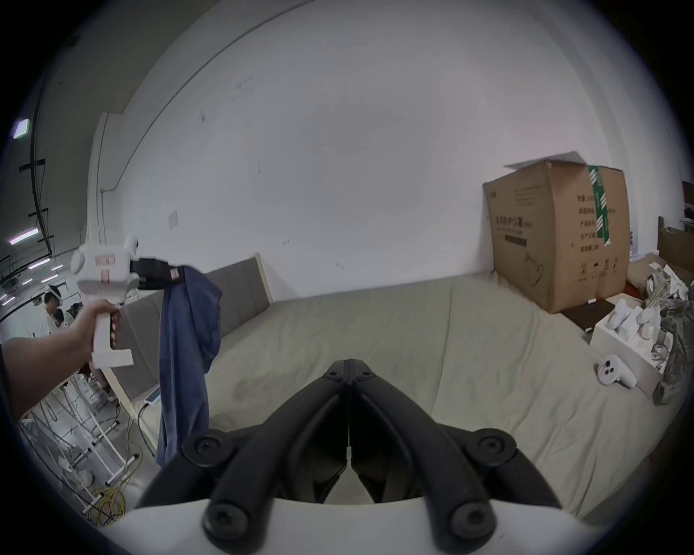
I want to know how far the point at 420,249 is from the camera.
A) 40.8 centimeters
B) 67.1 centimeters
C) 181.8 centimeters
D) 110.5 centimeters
D)
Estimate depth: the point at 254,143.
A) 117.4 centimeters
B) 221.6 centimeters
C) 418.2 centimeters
A)
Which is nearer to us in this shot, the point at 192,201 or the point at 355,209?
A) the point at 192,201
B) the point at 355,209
B)
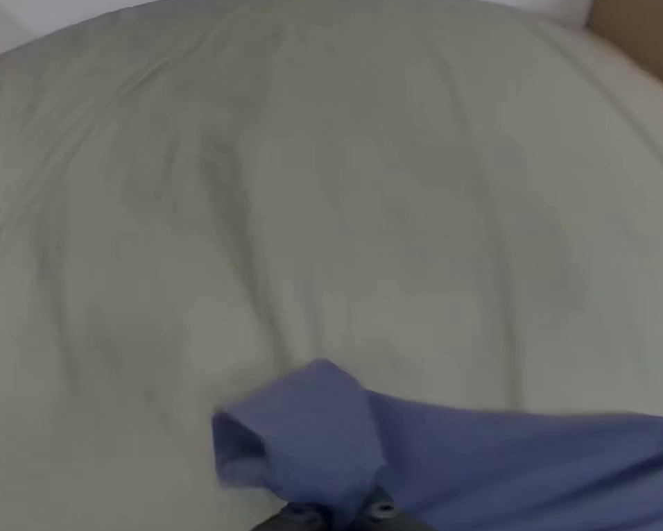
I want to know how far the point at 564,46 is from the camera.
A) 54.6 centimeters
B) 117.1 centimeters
A)
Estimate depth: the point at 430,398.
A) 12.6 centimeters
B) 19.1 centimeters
A)
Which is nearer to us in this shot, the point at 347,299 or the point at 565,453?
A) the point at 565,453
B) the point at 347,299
A)
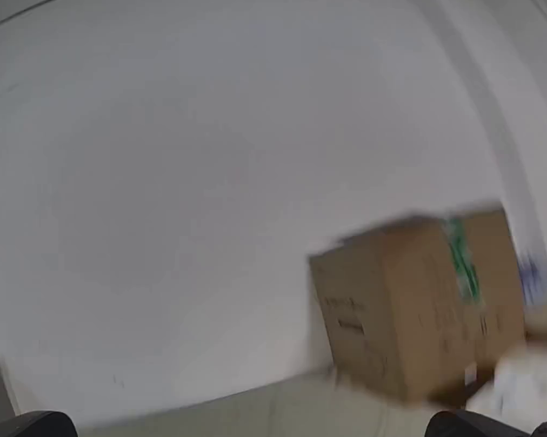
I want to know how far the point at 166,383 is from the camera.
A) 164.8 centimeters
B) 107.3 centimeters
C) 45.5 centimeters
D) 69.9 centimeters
B)
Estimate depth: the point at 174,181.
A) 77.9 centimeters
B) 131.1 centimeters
B)
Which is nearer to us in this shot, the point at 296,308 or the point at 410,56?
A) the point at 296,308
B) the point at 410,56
A)
